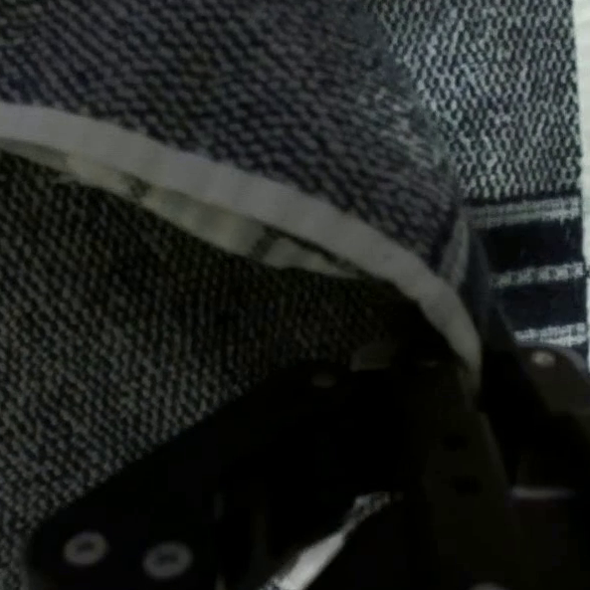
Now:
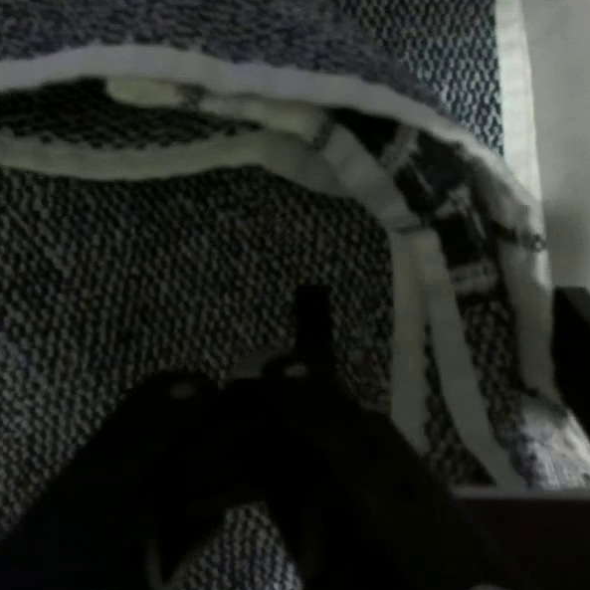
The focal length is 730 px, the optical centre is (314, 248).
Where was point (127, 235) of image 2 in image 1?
hidden
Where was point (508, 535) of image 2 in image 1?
on the gripper
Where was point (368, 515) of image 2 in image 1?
on the gripper
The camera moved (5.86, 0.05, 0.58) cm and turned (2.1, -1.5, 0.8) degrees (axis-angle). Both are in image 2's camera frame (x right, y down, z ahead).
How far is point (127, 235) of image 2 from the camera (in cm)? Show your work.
Same point in image 1: hidden, so can't triangulate
Estimated depth: about 19.5 cm
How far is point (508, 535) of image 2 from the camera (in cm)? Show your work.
Same point in image 1: it moves with the camera, so can't triangulate
Estimated depth: about 8.9 cm
